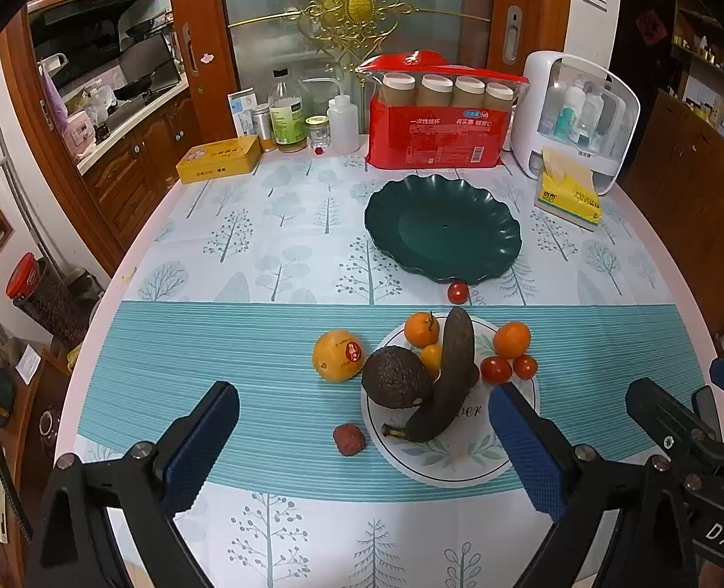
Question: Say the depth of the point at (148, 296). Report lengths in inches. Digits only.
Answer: 15.9

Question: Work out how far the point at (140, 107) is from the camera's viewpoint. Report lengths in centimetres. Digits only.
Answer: 115.6

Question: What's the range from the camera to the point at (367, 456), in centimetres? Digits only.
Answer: 27.7

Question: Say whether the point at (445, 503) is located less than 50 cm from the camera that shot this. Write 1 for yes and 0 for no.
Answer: 1

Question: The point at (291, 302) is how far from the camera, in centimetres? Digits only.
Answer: 39.2

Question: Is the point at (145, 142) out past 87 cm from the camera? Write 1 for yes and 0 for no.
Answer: 1

